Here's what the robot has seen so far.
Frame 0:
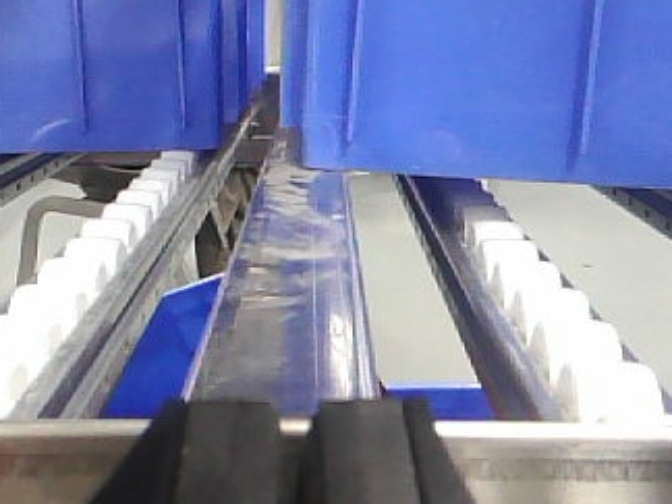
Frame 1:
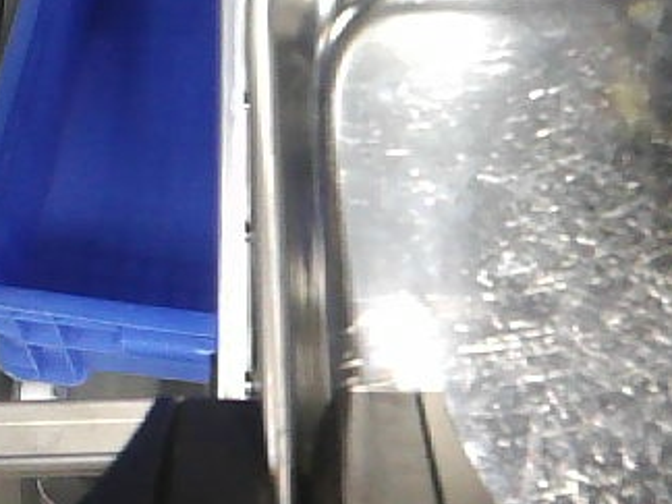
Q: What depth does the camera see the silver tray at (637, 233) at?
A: 17.4 centimeters
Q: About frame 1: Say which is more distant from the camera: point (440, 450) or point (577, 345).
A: Point (577, 345)
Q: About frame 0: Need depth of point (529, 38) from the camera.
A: 45.0 centimeters
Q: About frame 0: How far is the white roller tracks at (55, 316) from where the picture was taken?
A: 36.1 centimeters
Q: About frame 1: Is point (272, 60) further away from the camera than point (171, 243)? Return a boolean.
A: False
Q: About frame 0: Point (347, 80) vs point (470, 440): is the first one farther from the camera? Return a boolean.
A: True
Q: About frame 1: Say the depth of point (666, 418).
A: 17.7 centimeters
